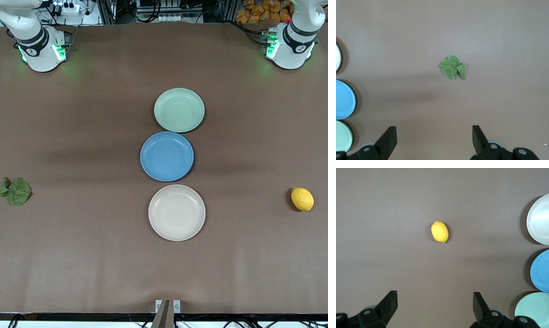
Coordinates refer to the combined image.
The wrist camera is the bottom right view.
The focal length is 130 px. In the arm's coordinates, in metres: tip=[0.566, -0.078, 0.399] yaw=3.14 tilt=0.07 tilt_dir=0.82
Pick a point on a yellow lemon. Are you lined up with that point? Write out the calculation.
Yellow lemon: at (439, 232)
Spot straight below the gripper: (445, 250)
Error right in the picture ~ -0.017 m
Error up in the picture ~ 0.080 m
Picture right, in the arm's axes = (cos(yaw), sin(yaw)) = (cos(3.14), sin(3.14)) = (-1.000, 0.002)
Picture up, in the arm's axes = (-sin(yaw), cos(yaw)) = (-0.002, -1.000)
Move = error right * picture right + error up * picture up = -0.017 * (-1.000, 0.002) + 0.080 * (-0.002, -1.000) = (0.017, -0.080) m
Target = tip + move = (0.566, -0.078) + (0.017, -0.080) = (0.583, -0.158) m
Distance to move = sqrt(0.017**2 + (-0.080)**2) = 0.082 m
Lined up (within 0.02 m)? 0.082 >= 0.02, so no
